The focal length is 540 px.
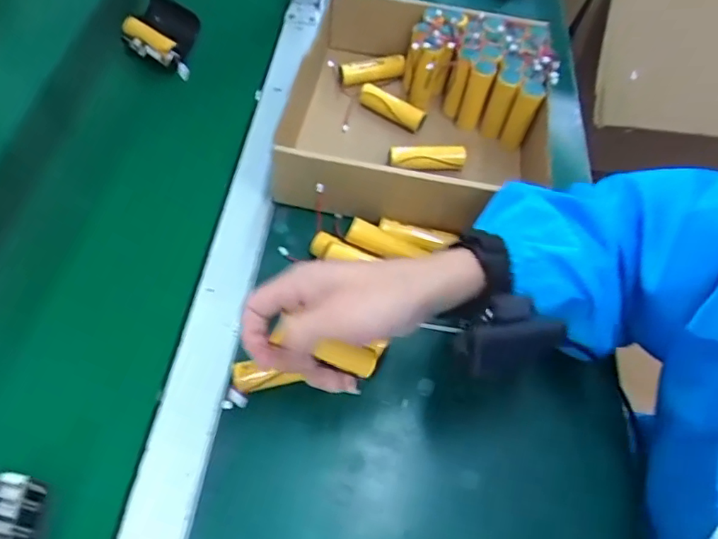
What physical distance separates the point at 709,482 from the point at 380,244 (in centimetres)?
26.2

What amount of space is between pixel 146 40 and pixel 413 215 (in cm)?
35.8

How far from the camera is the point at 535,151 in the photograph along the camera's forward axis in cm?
55.3

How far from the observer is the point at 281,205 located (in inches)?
19.20

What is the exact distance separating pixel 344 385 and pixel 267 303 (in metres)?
0.07

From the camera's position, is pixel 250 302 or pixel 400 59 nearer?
pixel 250 302

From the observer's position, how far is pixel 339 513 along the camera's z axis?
37.2cm

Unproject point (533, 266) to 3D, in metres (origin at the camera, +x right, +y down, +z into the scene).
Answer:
(0.110, -0.002, 0.350)

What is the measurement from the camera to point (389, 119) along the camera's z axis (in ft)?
1.81

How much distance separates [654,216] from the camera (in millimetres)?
369

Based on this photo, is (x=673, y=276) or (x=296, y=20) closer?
(x=673, y=276)

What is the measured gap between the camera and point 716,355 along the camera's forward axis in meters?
0.30

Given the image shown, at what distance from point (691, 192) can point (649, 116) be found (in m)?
0.27

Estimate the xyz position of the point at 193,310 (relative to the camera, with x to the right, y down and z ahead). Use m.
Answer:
(-0.134, 0.033, 0.432)

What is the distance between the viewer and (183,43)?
565mm

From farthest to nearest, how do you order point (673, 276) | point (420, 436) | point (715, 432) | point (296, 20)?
point (296, 20) > point (420, 436) > point (673, 276) > point (715, 432)

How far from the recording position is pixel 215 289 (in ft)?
1.45

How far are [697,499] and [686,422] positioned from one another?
4.2 cm

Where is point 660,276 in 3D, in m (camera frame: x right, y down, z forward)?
(0.190, 0.004, 0.353)

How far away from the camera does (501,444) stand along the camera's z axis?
390mm

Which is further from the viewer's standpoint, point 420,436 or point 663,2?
point 663,2

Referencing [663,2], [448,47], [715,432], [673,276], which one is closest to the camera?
[715,432]

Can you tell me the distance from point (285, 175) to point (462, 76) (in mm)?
196
